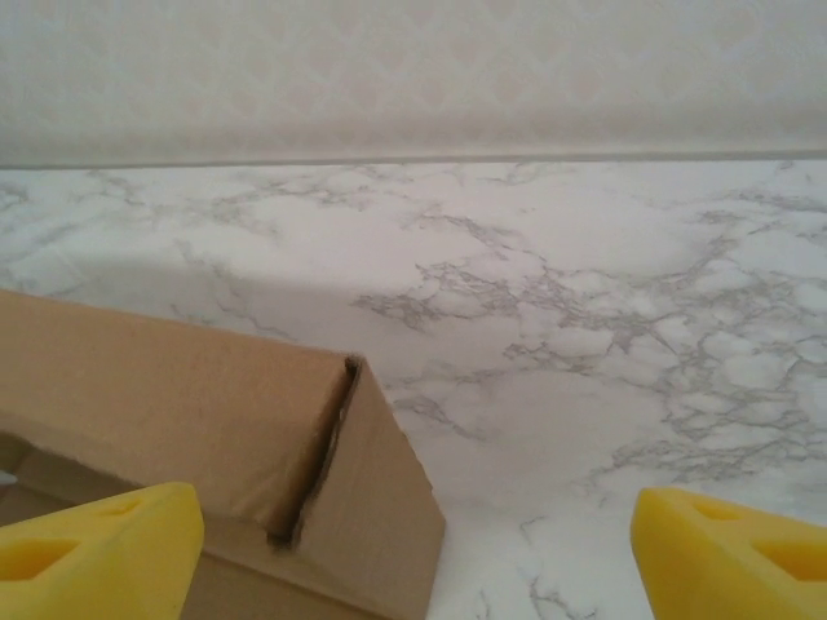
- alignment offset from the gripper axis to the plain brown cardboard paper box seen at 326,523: Left 24 mm; down 33 mm.
